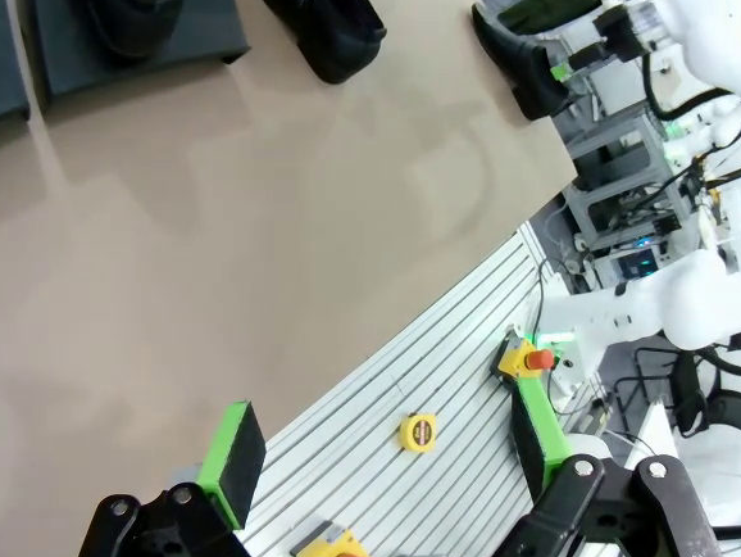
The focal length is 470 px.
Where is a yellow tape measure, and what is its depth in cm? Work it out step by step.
Position in the image: (416, 433)
Edge pixels: (417, 413), (417, 451)
Size in the image = 451 - 413 = 38 px
Real size ~ 5.8 cm
Distance from the camera = focal length * real size / size in the image = 470 * 5.8 / 38 = 71.7 cm
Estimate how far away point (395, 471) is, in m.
0.668
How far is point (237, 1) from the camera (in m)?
0.515
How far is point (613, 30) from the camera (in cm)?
61.7
